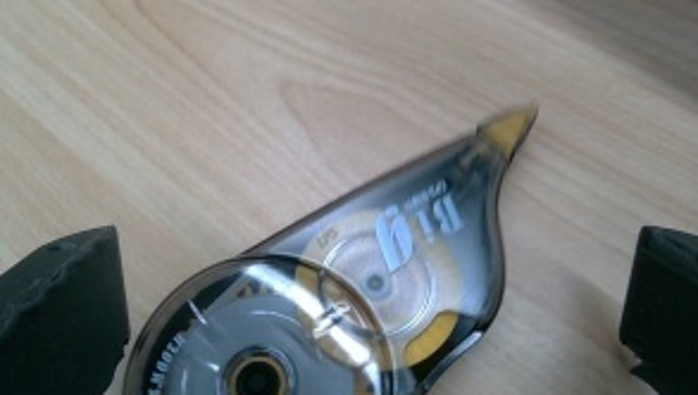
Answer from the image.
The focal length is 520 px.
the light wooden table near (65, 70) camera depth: 14 cm
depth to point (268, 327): 9 cm
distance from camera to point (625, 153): 12 cm
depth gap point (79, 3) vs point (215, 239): 4 cm
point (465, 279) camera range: 10 cm
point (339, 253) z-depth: 10 cm
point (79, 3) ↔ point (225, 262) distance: 11 cm
